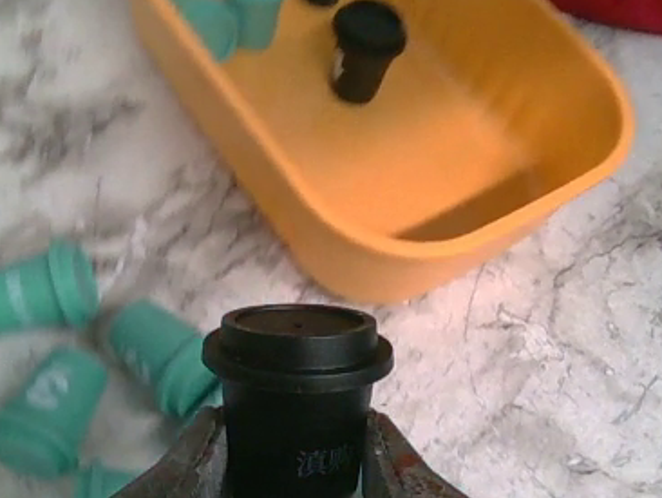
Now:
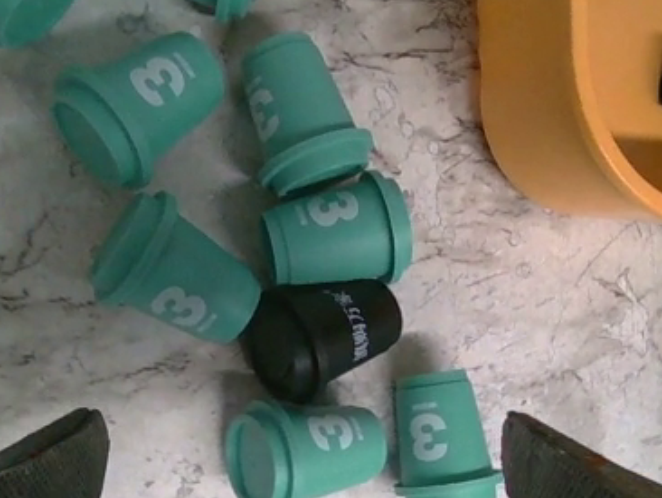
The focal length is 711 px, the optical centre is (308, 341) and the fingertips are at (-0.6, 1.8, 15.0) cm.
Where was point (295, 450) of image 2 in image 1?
out of view
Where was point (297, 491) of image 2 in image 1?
out of view
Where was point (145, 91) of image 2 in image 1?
[42, 402]
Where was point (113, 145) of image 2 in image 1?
[39, 452]
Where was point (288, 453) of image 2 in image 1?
out of view
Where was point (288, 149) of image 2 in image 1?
[161, 379]
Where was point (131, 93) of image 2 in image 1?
[33, 410]
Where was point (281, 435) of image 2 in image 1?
out of view
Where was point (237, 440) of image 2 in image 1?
out of view
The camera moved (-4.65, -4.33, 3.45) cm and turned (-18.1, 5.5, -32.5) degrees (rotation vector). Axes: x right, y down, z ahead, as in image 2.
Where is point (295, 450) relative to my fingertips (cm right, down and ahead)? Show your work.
In image 1: out of view, so can't triangulate
Depth by eye ≈ 20.1 cm
Right of the camera = (x - centre x) · depth / focal length = (295 - 308) · 20.1 / 711 = -0.4 cm
Down from the camera = (y - centre y) · depth / focal length = (450 - 341) · 20.1 / 711 = 3.1 cm
Offset = (right, down, depth) - fingertips = (-0.4, 3.1, 20.1) - (-0.6, 1.8, 15.0) = (0.2, 1.3, 5.1) cm
Between the fingers? no
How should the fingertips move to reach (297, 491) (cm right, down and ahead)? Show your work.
In image 1: out of view, so can't triangulate
Depth by eye ≈ 20.1 cm
Right of the camera = (x - centre x) · depth / focal length = (297 - 308) · 20.1 / 711 = -0.3 cm
Down from the camera = (y - centre y) · depth / focal length = (491 - 341) · 20.1 / 711 = 4.2 cm
Offset = (right, down, depth) - fingertips = (-0.3, 4.2, 20.1) - (-0.6, 1.8, 15.0) = (0.3, 2.4, 5.1) cm
Between the fingers? no
